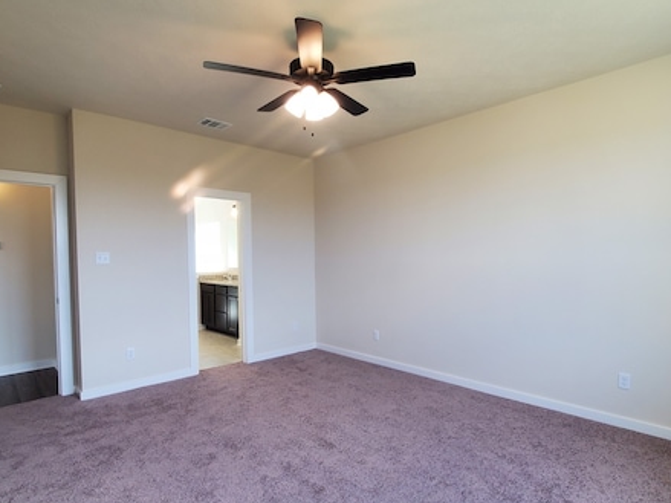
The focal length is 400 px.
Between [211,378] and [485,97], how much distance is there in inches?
154

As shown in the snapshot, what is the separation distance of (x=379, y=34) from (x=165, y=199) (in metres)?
2.87

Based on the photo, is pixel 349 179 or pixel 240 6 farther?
pixel 349 179

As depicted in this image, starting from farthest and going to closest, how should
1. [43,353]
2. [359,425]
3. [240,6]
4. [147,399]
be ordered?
1. [43,353]
2. [147,399]
3. [359,425]
4. [240,6]

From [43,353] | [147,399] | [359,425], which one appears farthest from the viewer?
[43,353]

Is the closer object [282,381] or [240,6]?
[240,6]

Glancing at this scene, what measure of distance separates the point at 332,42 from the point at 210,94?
4.25 ft

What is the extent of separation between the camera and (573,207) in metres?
3.35

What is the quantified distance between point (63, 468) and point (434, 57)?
3.70 meters

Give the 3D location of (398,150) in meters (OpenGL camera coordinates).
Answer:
(0.72, 1.15, -4.68)

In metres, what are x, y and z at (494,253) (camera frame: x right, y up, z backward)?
(1.50, -0.02, -3.83)

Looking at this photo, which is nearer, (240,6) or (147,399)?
(240,6)

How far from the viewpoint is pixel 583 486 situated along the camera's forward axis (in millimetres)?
2320

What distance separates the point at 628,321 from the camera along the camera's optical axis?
10.0ft

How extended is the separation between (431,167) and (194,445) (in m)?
3.42

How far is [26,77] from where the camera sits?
3.07 metres

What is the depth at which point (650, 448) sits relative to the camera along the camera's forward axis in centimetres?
275

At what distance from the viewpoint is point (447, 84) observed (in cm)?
332

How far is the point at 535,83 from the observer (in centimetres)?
333

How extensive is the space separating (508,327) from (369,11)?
2.88 meters

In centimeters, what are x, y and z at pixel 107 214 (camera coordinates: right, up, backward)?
(-224, 35, -393)

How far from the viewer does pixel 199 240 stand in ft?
26.4

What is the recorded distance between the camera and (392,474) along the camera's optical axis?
2.45m
